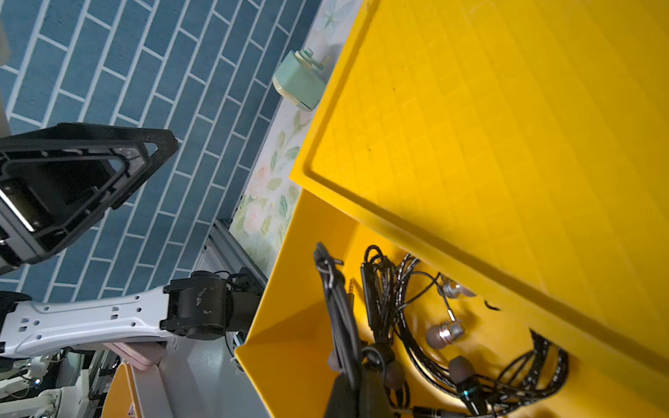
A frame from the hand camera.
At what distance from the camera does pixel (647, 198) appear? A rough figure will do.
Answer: 73 mm
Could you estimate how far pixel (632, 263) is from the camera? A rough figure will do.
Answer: 72 mm
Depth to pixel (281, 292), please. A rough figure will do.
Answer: 203 mm
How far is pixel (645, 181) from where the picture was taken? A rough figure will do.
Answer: 74 mm
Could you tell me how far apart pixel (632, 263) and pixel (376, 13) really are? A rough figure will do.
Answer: 157 mm
